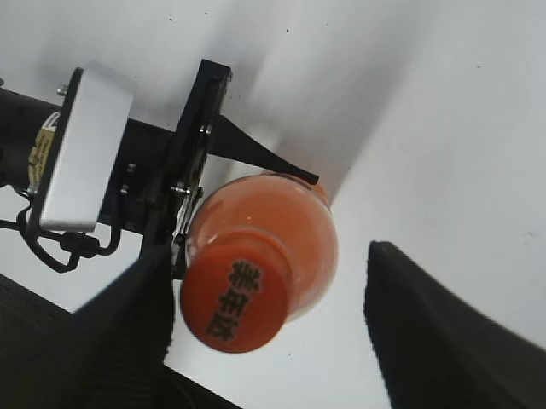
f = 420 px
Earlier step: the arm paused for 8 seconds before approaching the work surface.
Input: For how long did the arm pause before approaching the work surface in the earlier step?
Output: The arm paused for 8 seconds.
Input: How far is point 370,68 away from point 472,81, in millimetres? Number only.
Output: 77
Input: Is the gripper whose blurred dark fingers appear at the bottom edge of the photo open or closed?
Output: It is open.
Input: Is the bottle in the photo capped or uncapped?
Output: The bottle is capped.
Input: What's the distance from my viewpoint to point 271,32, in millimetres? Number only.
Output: 339
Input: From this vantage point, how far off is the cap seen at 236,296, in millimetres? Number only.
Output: 103
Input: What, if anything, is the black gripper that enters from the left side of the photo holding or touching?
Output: It is holding an orange bottle between its jaws.
